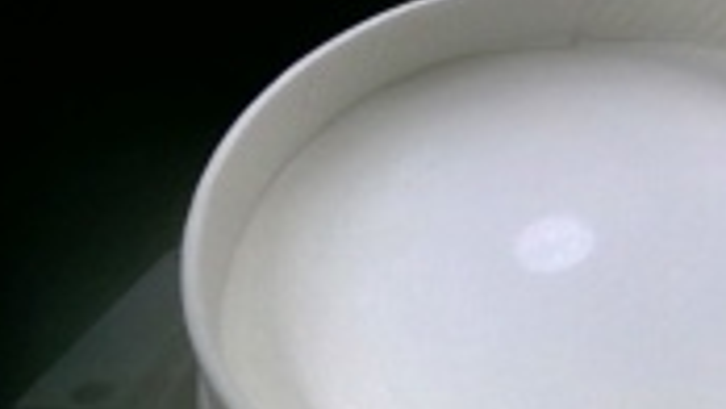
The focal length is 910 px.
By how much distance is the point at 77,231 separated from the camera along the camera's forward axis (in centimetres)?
121.9

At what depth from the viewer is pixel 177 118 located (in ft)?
3.97

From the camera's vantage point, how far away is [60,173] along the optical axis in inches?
46.87

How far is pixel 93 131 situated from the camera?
3.896 feet

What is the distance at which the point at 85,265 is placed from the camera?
4.057ft

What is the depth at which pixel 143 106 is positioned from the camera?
3.916 feet

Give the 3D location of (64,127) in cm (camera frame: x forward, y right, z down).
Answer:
(117.6, -35.4, -9.4)

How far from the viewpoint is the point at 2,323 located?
1229 mm

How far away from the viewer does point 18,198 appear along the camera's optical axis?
1186 millimetres

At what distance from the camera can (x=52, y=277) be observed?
48.34 inches
